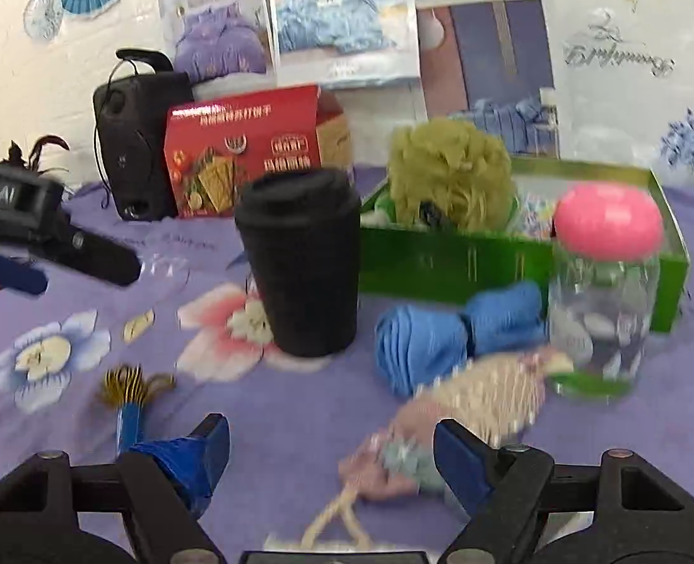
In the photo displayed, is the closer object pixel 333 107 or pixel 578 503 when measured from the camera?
pixel 578 503

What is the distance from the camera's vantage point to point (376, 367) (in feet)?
1.030

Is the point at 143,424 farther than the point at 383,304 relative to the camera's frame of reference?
No

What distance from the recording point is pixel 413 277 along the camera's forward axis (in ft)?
1.239

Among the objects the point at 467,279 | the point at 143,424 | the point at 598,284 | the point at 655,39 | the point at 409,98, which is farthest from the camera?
the point at 409,98

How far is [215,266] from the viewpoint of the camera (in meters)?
0.475

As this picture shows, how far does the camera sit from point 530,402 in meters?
0.231

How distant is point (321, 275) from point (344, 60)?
1.294ft

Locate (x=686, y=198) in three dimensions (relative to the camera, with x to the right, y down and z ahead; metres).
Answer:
(0.424, -0.111, 0.472)

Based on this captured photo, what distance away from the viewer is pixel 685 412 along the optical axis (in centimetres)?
22.9

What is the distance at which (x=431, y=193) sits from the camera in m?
0.367

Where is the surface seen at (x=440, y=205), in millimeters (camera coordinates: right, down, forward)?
(73, -60, 362)

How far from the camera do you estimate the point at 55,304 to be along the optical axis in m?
0.443

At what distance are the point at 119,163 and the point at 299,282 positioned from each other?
0.479 meters

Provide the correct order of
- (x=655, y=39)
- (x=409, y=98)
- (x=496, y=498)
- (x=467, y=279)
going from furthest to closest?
(x=409, y=98)
(x=655, y=39)
(x=467, y=279)
(x=496, y=498)

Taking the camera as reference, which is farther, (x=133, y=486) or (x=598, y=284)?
(x=598, y=284)

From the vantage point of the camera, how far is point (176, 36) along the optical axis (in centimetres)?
64.6

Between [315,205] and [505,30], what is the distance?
1.228 feet

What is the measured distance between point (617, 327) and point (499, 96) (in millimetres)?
395

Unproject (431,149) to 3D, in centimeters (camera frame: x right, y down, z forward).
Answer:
(6.7, -10.6, 36.2)

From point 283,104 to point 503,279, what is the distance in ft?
1.144

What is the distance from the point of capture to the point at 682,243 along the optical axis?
0.927ft

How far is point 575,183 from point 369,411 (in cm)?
35.5
